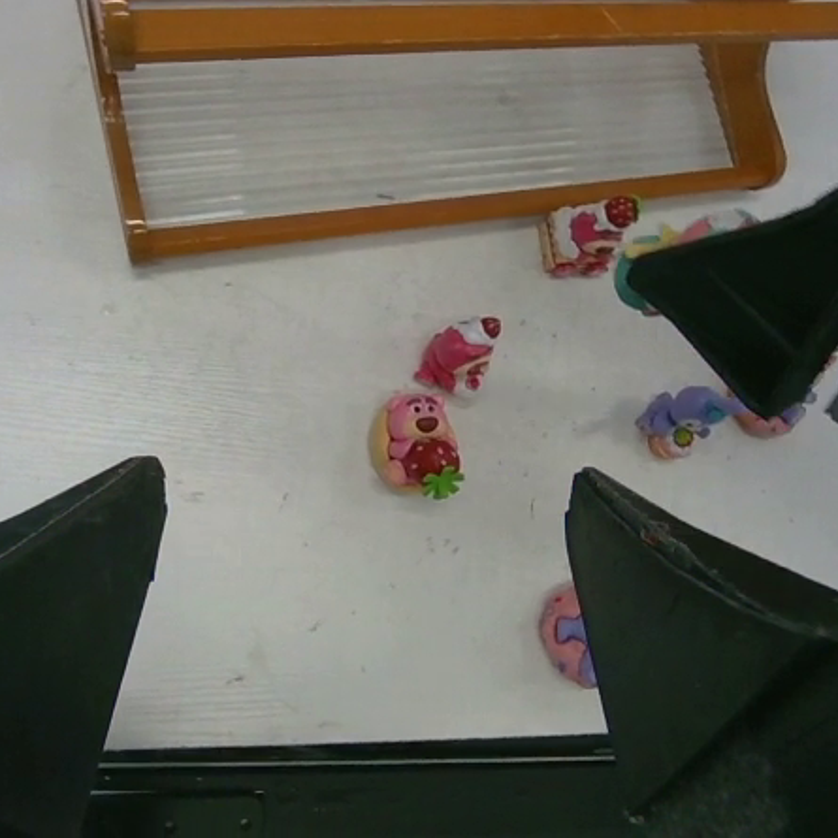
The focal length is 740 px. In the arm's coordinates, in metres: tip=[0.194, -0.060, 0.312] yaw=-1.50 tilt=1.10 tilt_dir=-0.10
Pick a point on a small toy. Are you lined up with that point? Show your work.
Small toy: at (415, 447)
Going straight down, the gripper lands at: (222, 514)
Offset right in the picture ≈ 0.104 m
Offset up in the picture ≈ 0.040 m
Picture right, in the arm's axes = (cos(yaw), sin(yaw)) = (cos(-1.50), sin(-1.50)) = (0.071, -0.997)
Picture up, in the arm's axes = (-sin(yaw), cos(yaw)) = (0.997, 0.071)
Move = offset right × picture right + offset up × picture up = 0.104 × (0.071, -0.997) + 0.040 × (0.997, 0.071) = (0.047, -0.101) m
New position = tip + move = (0.194, -0.060) + (0.047, -0.101) = (0.241, -0.161) m
Distance to move = √(0.047² + (-0.101)²) = 0.111 m
Lined up (within 0.02 m)? 0.111 ≥ 0.02, so no
